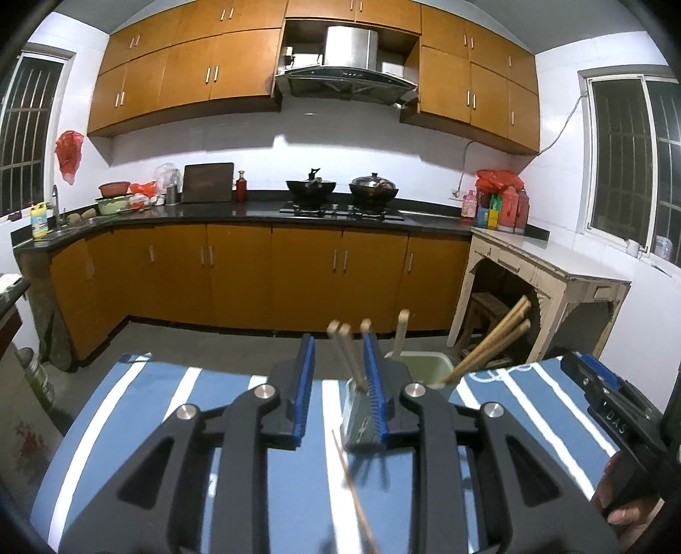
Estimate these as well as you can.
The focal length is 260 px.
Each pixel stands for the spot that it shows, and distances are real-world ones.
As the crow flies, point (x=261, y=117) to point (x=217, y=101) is 40.5 centimeters.
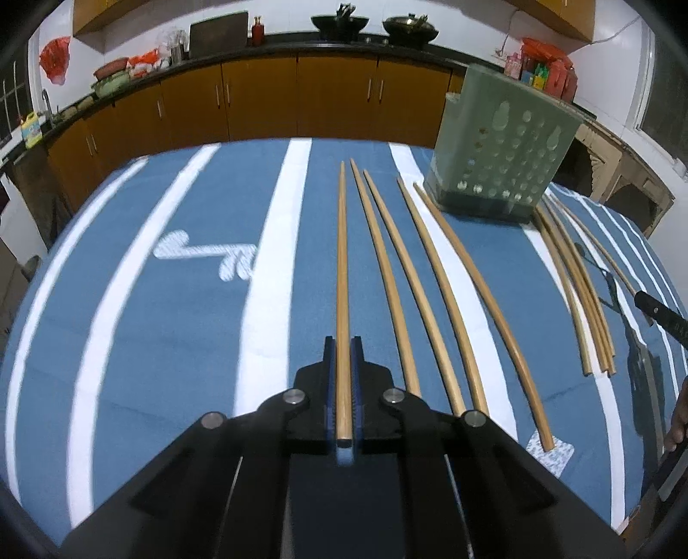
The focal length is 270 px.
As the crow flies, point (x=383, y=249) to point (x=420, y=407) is 13.7 centimeters.
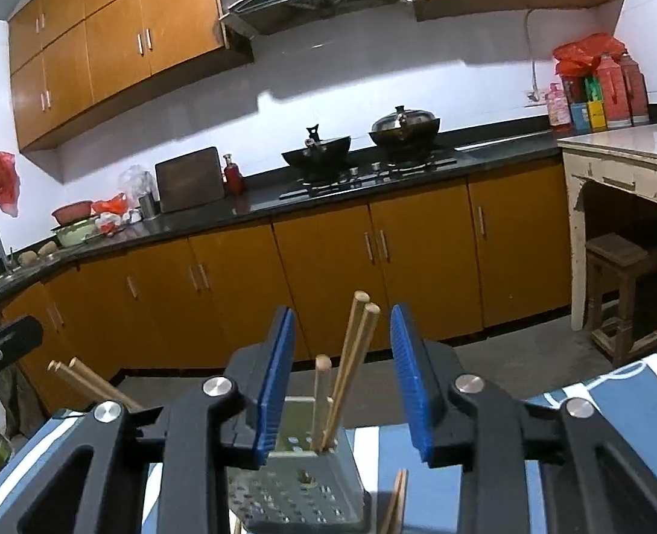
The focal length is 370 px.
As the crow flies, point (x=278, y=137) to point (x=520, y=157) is 120.4 centimeters.
